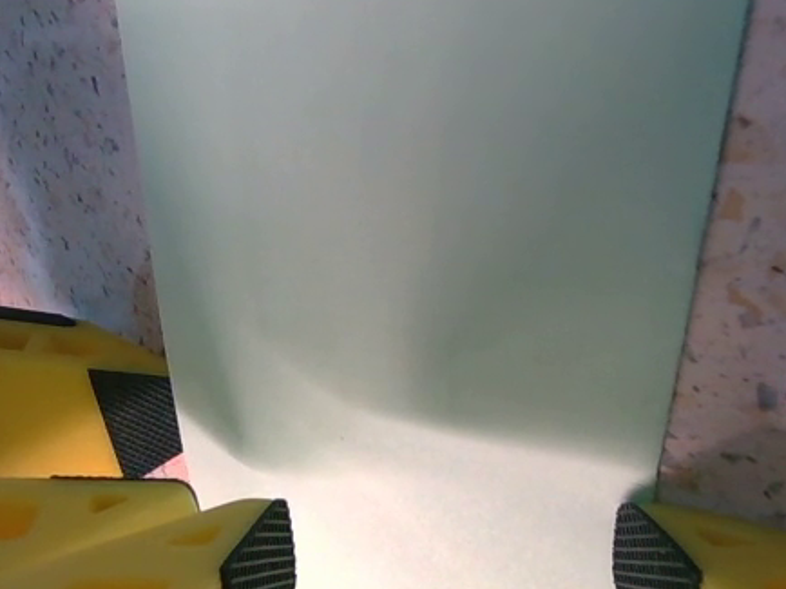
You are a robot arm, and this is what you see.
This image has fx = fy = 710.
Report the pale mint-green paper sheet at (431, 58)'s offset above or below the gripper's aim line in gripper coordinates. up: 57 millimeters
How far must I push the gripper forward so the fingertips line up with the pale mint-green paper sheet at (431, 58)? 19 millimeters
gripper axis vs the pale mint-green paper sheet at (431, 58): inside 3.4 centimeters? no
